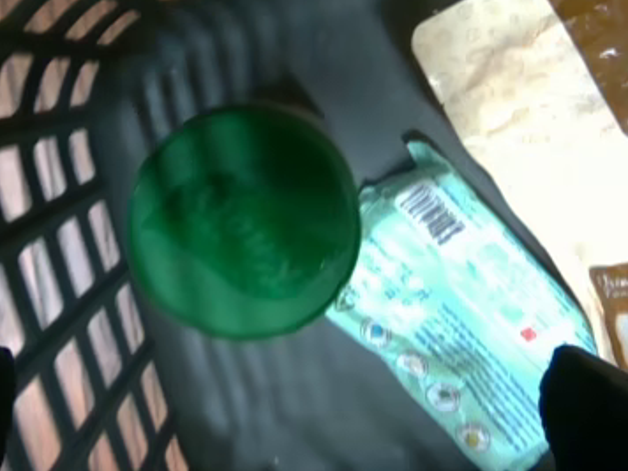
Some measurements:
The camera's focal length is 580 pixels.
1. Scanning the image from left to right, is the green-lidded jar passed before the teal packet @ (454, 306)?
yes
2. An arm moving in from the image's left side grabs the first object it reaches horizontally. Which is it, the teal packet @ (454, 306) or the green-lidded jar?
the green-lidded jar
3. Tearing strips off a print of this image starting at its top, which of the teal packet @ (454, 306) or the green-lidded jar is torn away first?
the green-lidded jar
